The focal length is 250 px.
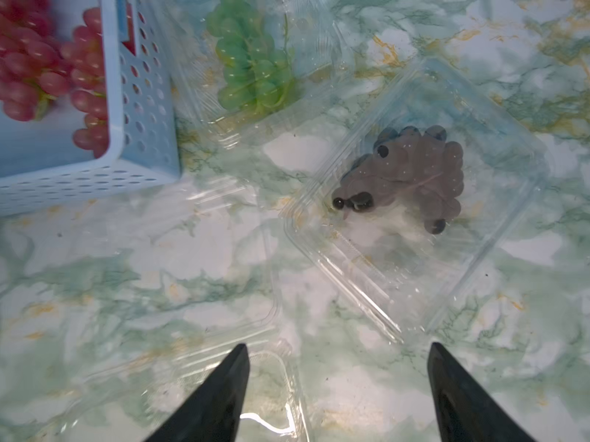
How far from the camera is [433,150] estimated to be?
18.3 cm

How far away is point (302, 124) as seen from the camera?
0.823 ft

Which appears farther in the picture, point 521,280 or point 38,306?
point 38,306

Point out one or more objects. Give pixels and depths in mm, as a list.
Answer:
- dark grapes (404, 179): 184 mm
- green grapes (252, 69): 231 mm

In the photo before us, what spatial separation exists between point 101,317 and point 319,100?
11.30 inches

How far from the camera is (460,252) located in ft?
0.707

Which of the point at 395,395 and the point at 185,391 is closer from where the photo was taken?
the point at 395,395

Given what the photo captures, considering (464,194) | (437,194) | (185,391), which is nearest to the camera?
(437,194)

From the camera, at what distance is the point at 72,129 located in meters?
0.287

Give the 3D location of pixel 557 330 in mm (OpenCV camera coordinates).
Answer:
(243, 96, 196)

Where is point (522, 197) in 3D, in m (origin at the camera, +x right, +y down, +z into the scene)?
(0.222, -0.021, 0.210)

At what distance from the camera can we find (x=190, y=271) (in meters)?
0.255

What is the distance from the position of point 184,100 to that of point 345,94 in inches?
6.55

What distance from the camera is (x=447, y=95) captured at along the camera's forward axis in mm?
231

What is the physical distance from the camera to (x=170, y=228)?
0.262 meters

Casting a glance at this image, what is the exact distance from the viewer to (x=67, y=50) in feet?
0.839

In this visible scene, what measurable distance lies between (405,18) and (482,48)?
8.6cm

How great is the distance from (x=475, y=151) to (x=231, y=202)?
24.6cm
